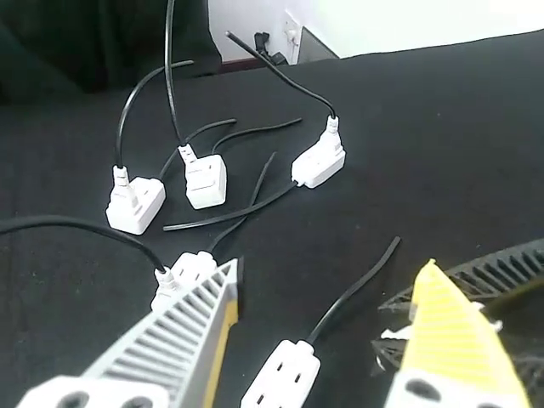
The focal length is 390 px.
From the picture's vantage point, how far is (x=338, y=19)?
1183mm

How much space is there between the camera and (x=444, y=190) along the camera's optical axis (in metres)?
0.360

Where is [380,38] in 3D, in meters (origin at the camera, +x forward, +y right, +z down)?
(1.071, 0.324, -0.443)

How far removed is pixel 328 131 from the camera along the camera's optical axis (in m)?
0.358

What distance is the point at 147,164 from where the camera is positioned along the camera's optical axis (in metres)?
0.367

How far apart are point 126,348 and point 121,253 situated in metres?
0.227

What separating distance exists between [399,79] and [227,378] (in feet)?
1.334

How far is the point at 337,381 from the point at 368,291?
0.070 m

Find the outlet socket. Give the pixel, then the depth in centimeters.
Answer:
[285,379], 22.3 centimeters

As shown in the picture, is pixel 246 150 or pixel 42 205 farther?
pixel 246 150

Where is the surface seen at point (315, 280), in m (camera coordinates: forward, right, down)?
(0.291, 0.040, 0.061)

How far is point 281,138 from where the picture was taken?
0.402m

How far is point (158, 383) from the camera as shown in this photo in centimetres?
8.0

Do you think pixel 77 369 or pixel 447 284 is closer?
pixel 447 284

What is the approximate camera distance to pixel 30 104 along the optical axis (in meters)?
0.423

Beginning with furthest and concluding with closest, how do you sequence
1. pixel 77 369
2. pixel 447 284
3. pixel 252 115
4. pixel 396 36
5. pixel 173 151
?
pixel 396 36, pixel 252 115, pixel 173 151, pixel 77 369, pixel 447 284

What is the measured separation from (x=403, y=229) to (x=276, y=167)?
0.127 metres

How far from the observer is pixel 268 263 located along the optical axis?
30.0 centimetres
